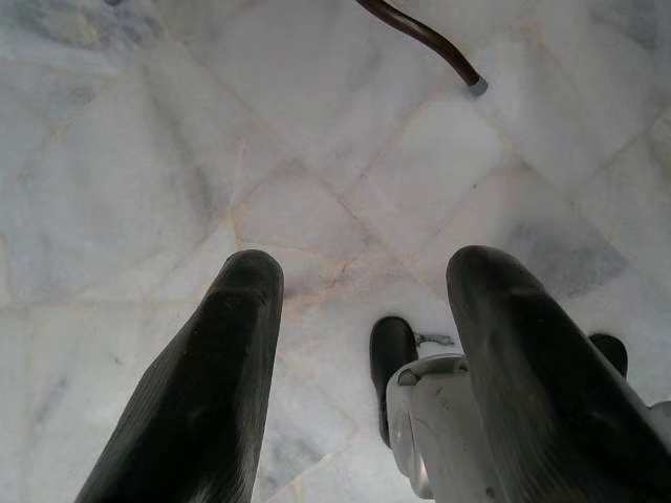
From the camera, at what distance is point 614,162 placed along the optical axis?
633 mm

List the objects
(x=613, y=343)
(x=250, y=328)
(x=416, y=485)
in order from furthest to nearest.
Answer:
1. (x=613, y=343)
2. (x=416, y=485)
3. (x=250, y=328)

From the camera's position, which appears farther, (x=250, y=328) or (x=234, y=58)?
(x=234, y=58)

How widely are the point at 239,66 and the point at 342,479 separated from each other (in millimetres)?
643

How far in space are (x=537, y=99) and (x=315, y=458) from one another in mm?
633

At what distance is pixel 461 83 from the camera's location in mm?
646

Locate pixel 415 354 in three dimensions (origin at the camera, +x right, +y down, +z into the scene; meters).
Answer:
(0.109, 0.145, 0.599)

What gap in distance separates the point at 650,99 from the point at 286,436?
2.445ft

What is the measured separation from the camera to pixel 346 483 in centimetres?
61.4

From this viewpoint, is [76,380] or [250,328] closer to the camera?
[250,328]

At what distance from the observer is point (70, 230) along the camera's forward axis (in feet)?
2.139

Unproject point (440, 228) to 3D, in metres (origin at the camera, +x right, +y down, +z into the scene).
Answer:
(0.152, -0.034, 0.632)

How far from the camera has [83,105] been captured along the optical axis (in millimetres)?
663

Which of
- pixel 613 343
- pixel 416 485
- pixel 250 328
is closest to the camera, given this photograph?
pixel 250 328

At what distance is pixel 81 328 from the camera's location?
643 millimetres

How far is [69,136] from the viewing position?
661 mm

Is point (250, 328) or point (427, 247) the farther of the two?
point (427, 247)

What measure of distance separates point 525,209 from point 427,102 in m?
0.219

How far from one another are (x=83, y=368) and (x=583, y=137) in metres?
0.834

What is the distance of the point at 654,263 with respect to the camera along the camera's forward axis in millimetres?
621

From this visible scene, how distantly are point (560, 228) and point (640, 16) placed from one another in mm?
354

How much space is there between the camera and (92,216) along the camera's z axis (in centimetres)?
65.2

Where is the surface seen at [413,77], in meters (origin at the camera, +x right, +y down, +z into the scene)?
(0.115, -0.269, 0.648)
